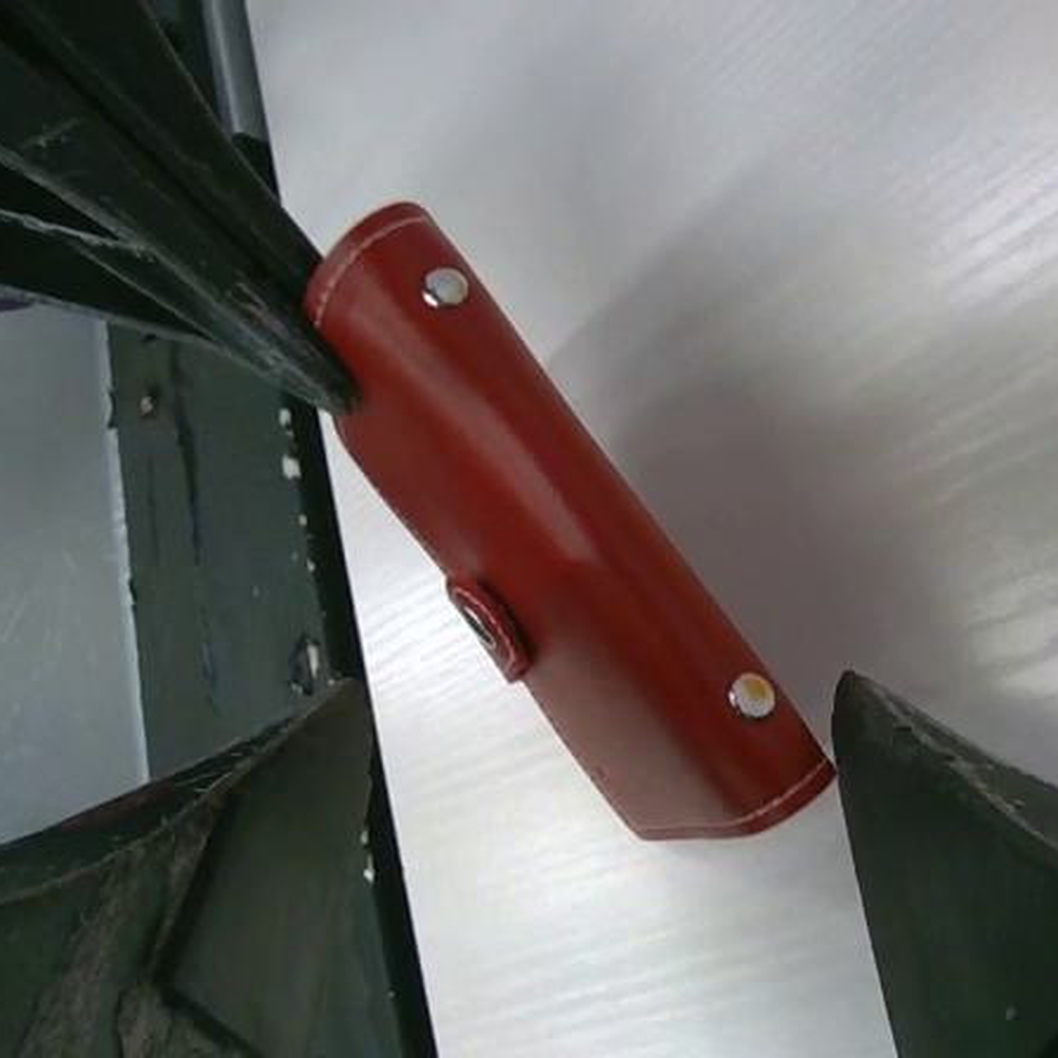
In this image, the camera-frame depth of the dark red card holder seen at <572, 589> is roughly 13.4 cm.
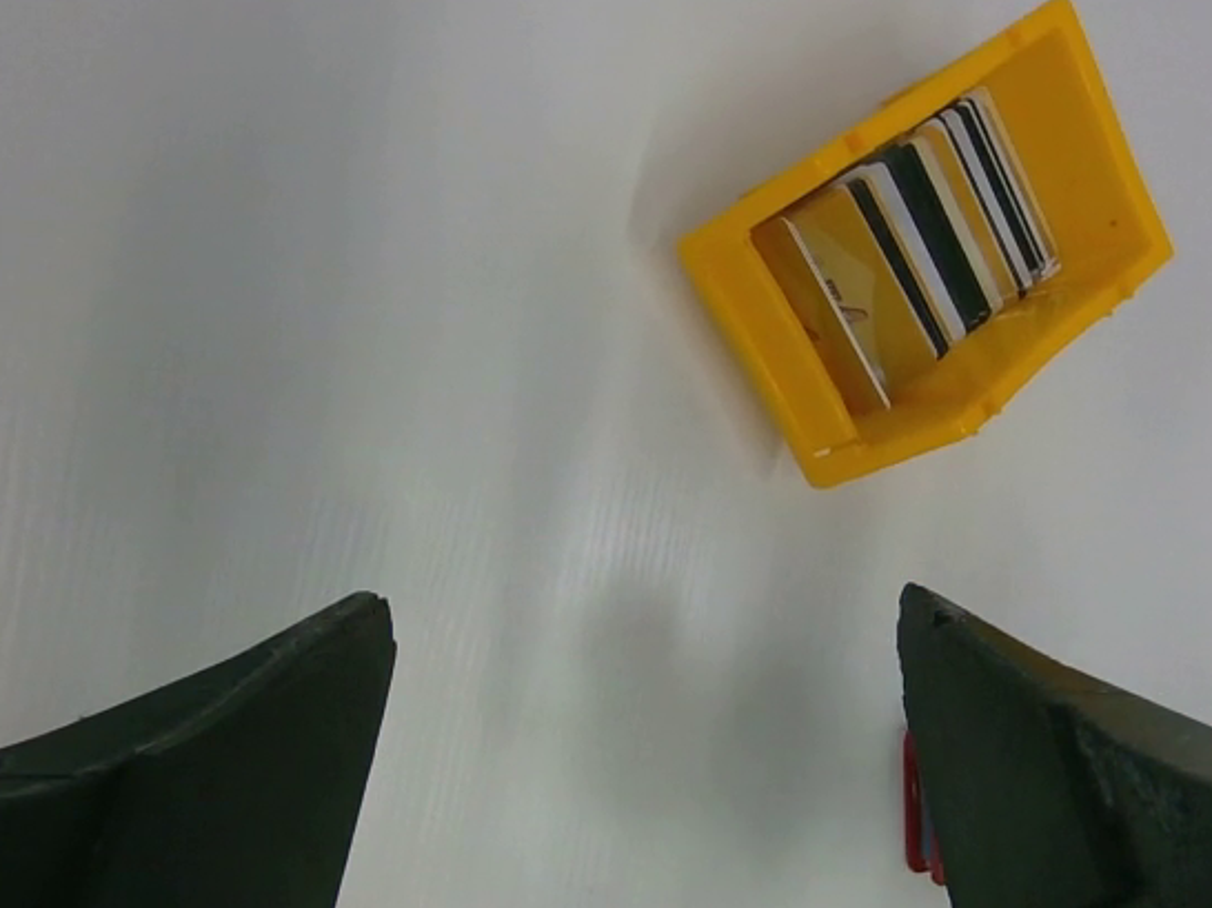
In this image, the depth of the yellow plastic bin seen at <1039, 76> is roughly 35.8 cm.
